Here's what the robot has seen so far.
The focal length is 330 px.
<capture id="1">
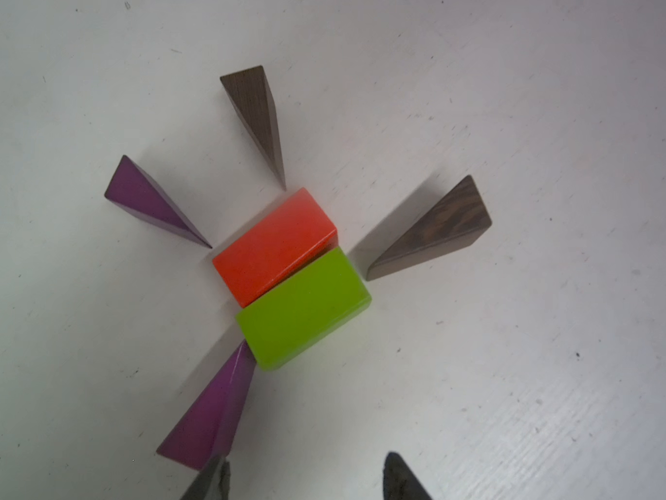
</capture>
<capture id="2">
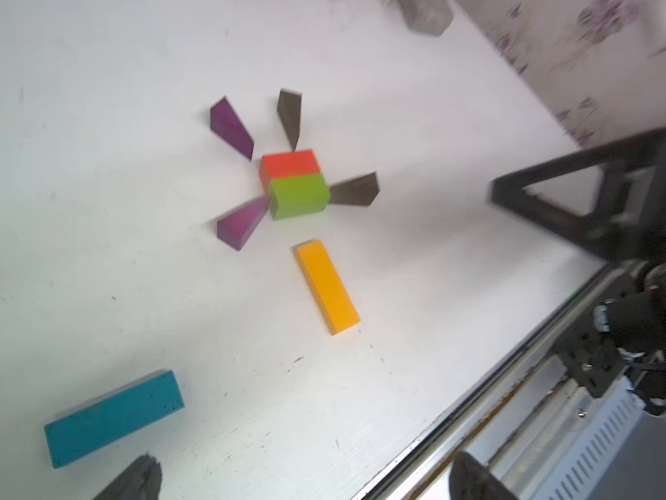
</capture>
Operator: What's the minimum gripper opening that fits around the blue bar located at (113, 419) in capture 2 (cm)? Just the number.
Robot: 3.3
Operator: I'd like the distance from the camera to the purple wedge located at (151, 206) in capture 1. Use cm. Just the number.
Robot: 17.9
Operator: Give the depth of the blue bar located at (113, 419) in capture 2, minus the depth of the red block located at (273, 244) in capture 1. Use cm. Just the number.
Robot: 8.1
